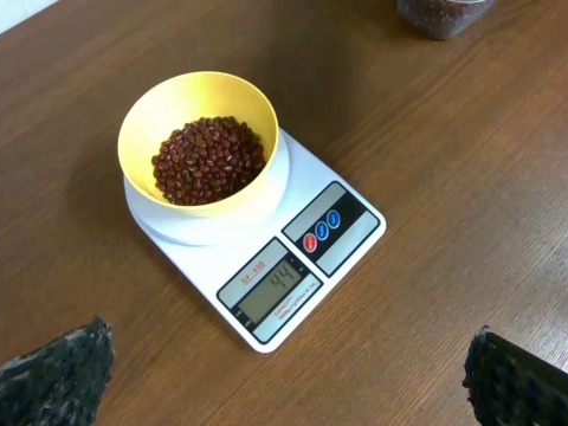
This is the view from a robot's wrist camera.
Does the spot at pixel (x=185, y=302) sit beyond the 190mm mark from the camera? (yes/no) yes
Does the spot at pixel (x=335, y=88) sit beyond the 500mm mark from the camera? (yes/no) no
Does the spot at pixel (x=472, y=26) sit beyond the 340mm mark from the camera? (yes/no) yes
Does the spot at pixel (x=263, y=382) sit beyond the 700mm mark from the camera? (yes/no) no
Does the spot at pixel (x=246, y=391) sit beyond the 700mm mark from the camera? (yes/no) no
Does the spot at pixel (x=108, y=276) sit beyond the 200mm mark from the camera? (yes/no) yes
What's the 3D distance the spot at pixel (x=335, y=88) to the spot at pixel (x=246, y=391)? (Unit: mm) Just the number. 303
